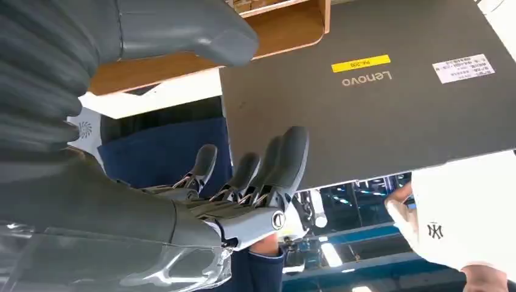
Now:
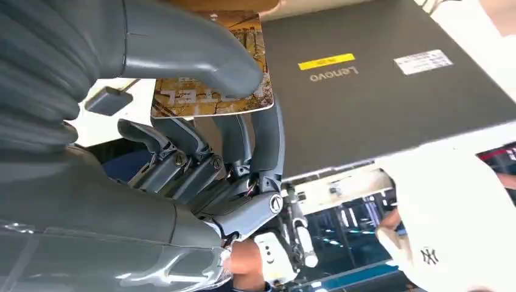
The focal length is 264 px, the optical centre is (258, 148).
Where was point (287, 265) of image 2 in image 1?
[298, 225]
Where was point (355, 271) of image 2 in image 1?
[360, 230]
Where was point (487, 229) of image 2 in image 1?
[499, 211]
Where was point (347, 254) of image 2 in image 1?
[356, 213]
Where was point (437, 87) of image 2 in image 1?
[473, 99]
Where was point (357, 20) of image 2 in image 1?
[398, 13]
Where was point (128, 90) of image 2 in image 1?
hidden
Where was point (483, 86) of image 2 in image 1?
out of view
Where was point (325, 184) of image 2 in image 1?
hidden
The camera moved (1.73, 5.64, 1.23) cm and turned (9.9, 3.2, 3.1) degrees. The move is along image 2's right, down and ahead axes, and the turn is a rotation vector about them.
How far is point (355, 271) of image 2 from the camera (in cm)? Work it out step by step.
Same point in image 1: (360, 230)
Lens distortion: small
With the camera's turn undone = (360, 230) rotated by (-9.9, -3.2, -3.1) degrees = (356, 275)
Parallax in y = 275 - 271 = 4 px, too small to triangulate
Depth ≈ 494.7 cm
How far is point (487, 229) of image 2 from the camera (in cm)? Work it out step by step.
Same point in image 1: (499, 211)
Lens distortion: small
With the camera's turn undone = (499, 211) rotated by (-9.9, -3.2, -3.1) degrees = (489, 244)
Parallax in y = 244 - 229 = 15 px
Pixels from centre = 244 - 148 = 96 px
Depth = (focal length × move down - pixels from centre × move ahead) / parallax = (264 × 5.64 - 96 × 1.23) / 15 = (1488.96 - 118.08) / 15 = 1370.88 / 15 = 91.4 cm
